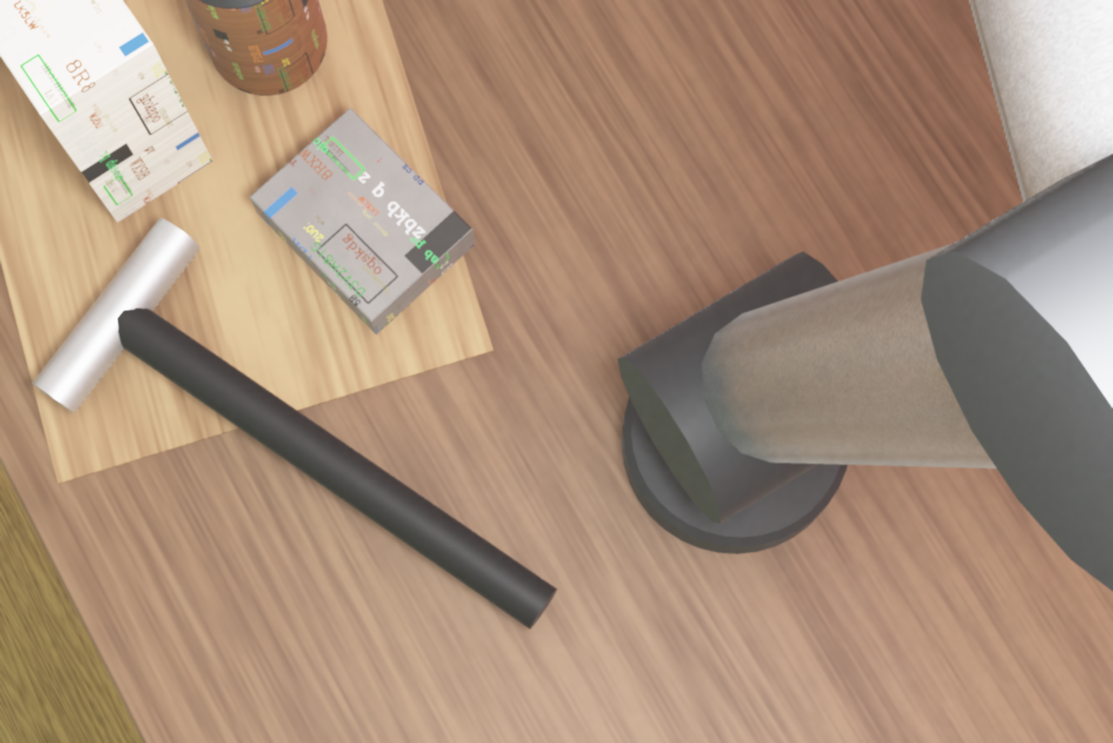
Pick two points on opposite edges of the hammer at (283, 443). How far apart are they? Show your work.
True size ≈ 25.0 cm
Endpoints: (96, 299), (473, 590)
Apparent size = √((473 - 96)² + (590 - 299)²) = 476 px
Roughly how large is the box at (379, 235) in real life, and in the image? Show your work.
True size ≈ 10.0 cm
Endpoints: (298, 153), (429, 286)
Apparent size = √((429 - 298)² + (286 - 153)²) = 187 px
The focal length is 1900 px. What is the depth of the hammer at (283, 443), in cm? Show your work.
Depth = focal length · true size / apparent size = 1900 · 25.0 / 476 = 99.8 cm
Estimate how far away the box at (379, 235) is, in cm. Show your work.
Depth = focal length · true size / apparent size = 1900 · 10.0 / 187 = 101.6 cm
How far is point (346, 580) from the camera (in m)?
0.991
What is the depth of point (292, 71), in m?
1.029
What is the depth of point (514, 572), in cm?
96.7
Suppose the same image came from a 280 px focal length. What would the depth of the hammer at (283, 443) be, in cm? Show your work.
Depth = focal length · true size / apparent size = 280 · 25.0 / 476 = 14.7 cm
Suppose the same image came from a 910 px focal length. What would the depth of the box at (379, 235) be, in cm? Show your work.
Depth = focal length · true size / apparent size = 910 · 10.0 / 187 = 48.7 cm
